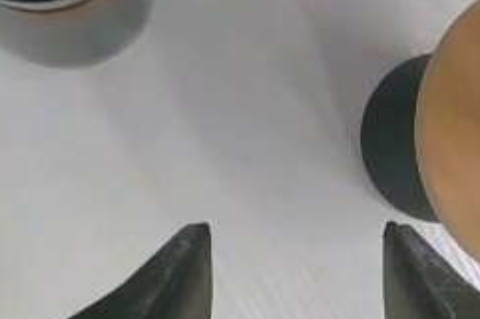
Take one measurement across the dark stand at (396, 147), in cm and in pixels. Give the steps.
Physical size: about 7.2 cm
Edge pixels: (393, 70), (400, 209)
Size in the image = sqrt((400 - 393)^2 + (209 - 70)^2) = 139 px
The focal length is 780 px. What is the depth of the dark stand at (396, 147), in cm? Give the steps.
Distance = focal length * physical size / size in the image = 780 * 7.2 / 139 = 40.4 cm
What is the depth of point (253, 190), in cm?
40.1
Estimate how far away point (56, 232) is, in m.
0.381
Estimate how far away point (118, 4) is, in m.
0.386
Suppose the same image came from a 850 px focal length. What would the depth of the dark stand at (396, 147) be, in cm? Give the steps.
Distance = focal length * physical size / size in the image = 850 * 7.2 / 139 = 44.0 cm
